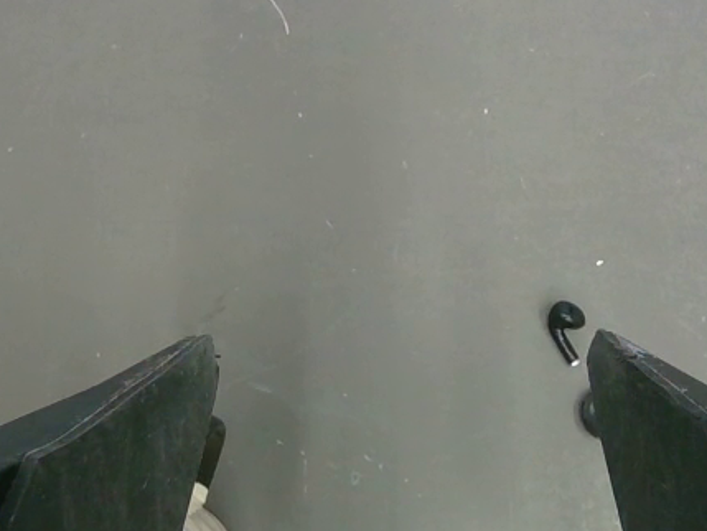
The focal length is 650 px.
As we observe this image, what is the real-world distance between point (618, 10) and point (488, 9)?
0.266ft

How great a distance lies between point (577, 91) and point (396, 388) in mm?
202

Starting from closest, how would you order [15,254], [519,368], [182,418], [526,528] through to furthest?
[182,418] < [526,528] < [519,368] < [15,254]

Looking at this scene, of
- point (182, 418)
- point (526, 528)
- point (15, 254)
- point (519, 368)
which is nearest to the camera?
point (182, 418)

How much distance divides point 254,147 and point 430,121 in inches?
3.91

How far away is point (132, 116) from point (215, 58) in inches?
2.26

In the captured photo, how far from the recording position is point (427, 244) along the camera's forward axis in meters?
0.338

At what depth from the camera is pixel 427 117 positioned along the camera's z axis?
0.363 metres

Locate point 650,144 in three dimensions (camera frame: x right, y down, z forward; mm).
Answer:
(169, -69, 355)

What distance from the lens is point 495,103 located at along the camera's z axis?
1.198ft

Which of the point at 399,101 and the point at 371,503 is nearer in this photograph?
the point at 371,503

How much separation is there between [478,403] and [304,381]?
0.086 m

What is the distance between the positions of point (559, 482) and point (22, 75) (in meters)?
0.363

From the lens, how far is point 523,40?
379 millimetres

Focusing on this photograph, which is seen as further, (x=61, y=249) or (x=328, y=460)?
(x=61, y=249)

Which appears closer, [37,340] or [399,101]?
[37,340]

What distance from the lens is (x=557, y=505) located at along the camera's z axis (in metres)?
0.295

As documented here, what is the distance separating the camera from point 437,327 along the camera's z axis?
0.324 meters

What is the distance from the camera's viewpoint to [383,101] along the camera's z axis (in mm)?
367

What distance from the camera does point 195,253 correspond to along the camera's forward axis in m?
0.339

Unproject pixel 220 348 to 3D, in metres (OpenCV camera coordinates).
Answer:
(-0.065, 0.041, 0.323)

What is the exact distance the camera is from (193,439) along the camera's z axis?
13.7 centimetres

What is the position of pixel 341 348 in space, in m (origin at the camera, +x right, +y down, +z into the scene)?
(-0.005, 0.041, 0.321)
